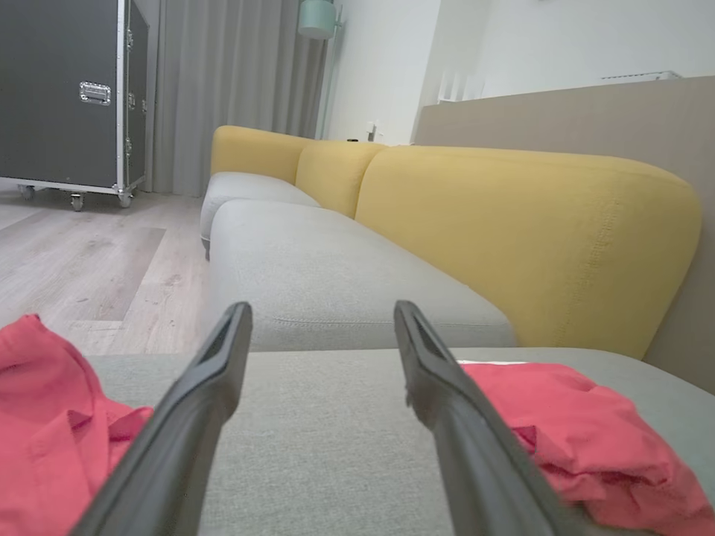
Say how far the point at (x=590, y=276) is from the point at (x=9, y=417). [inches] Estimated: 32.6 inches.
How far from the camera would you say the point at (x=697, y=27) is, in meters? It's roughly 1.086 meters from the lens.
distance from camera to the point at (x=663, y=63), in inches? It's 45.7 inches away.
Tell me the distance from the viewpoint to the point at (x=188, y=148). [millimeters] It's about 3127 millimeters away.
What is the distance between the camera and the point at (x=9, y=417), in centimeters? 16.3 centimeters, roughly.
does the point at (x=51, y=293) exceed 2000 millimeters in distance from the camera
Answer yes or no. No
